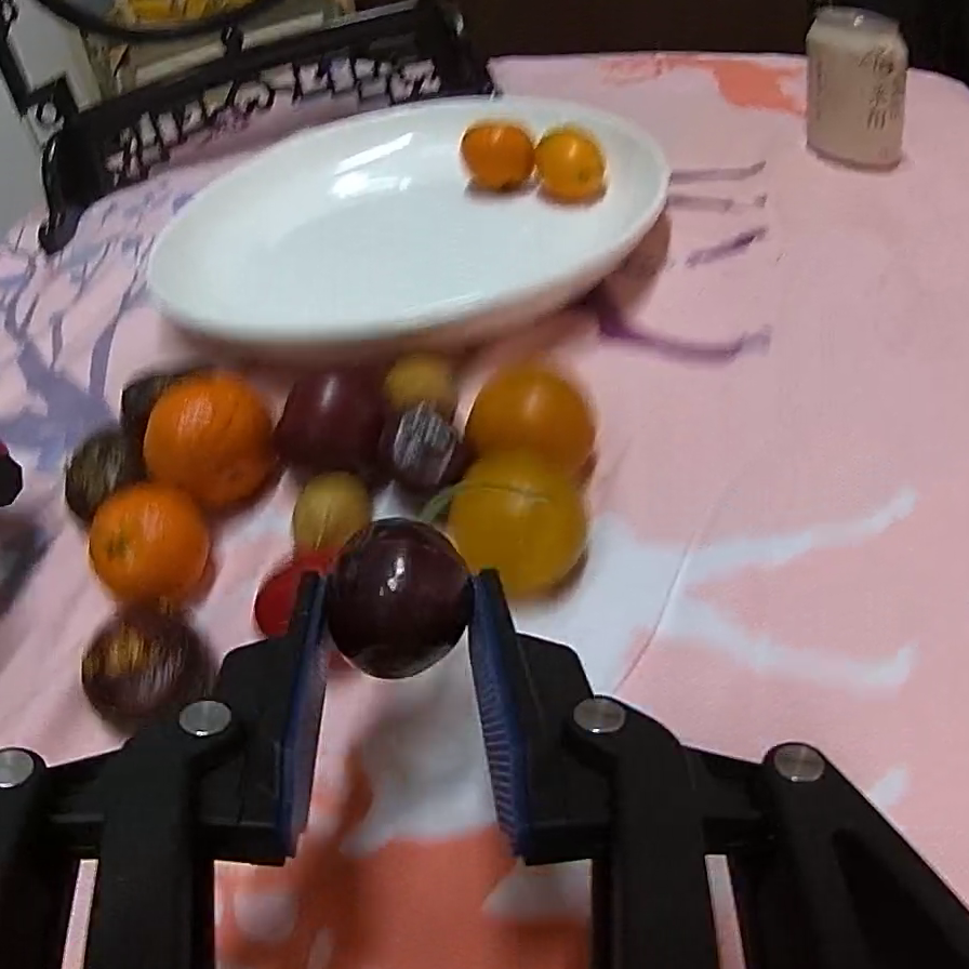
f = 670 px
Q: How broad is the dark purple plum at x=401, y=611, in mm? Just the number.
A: 28
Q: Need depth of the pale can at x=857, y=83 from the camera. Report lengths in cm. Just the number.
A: 27.2
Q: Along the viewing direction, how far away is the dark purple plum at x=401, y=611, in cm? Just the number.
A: 11.1
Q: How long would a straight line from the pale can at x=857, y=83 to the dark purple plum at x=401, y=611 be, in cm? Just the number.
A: 37.3
